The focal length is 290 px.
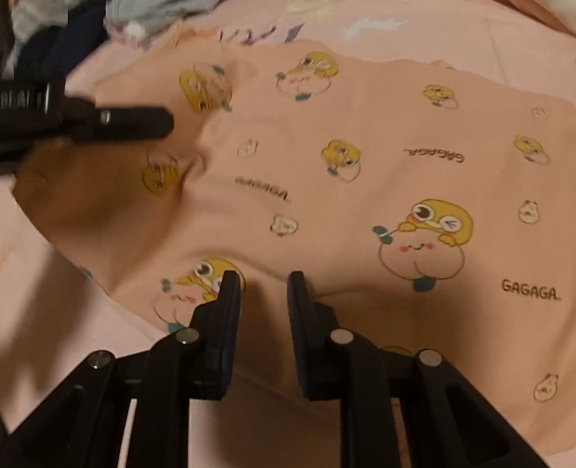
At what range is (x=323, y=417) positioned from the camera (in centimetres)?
10.4

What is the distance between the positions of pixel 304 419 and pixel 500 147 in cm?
17.8

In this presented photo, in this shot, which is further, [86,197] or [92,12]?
[92,12]

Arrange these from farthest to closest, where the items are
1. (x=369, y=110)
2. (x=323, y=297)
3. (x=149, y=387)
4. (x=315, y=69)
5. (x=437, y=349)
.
1. (x=315, y=69)
2. (x=369, y=110)
3. (x=323, y=297)
4. (x=437, y=349)
5. (x=149, y=387)

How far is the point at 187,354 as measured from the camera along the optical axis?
72mm

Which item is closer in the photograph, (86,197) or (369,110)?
(86,197)

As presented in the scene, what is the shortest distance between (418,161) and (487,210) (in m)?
0.05

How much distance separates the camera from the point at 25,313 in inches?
6.35

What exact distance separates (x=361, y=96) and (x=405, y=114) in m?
0.03

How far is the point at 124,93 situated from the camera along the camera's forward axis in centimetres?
14.7

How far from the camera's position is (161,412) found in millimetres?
51

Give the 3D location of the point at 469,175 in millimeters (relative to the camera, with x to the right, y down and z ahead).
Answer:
(100, -29, 134)

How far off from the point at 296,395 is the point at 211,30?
39.6 cm

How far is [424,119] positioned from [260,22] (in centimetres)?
25.5

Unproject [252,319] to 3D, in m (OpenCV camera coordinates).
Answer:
(-0.016, 0.039, 0.129)

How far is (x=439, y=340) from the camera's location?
0.344 ft

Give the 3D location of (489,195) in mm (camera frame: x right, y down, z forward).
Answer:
(108, -17, 126)

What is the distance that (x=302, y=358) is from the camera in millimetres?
80

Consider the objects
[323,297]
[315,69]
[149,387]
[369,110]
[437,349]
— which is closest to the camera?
[149,387]

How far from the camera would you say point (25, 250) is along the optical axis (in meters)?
0.20

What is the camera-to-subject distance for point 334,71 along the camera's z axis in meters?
0.18

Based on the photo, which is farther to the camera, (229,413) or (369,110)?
(369,110)

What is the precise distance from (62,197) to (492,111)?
0.27 meters
